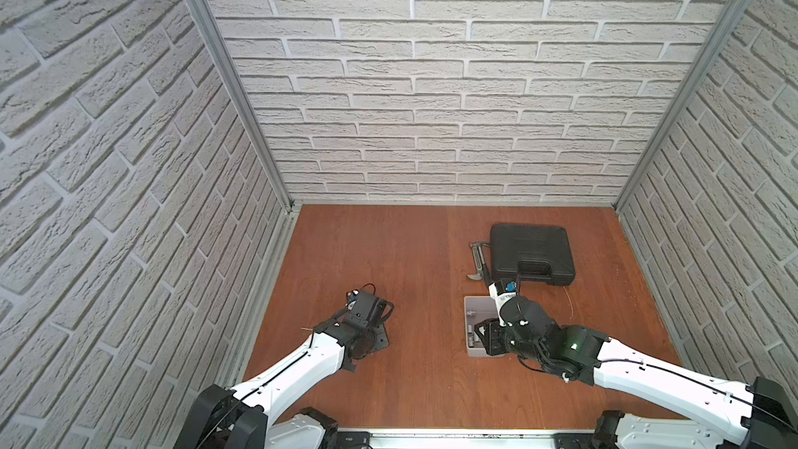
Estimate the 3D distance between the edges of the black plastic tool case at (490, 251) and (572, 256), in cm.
24.1
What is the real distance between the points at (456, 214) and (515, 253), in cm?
26.9
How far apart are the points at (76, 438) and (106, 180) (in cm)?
40.6
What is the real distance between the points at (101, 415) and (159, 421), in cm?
14.6
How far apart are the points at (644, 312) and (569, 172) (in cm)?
48.9
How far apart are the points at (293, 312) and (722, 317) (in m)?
1.080
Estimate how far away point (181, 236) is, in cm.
74.9
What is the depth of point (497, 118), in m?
1.017
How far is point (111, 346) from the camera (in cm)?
58.8
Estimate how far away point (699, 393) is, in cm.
45.6
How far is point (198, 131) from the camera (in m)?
0.798
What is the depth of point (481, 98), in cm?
96.6
